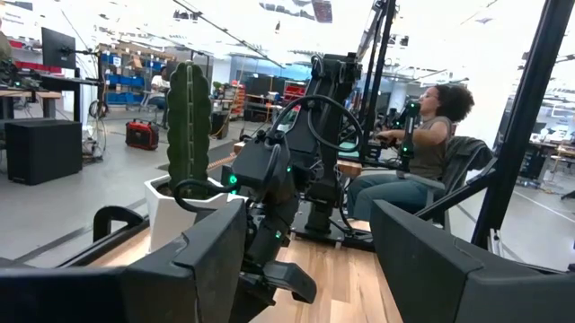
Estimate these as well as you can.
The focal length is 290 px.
The camera is separated from the cactus at (x=189, y=93) by 0.469 meters.
Measured against the claw, the cactus at (x=189, y=93) lies left.
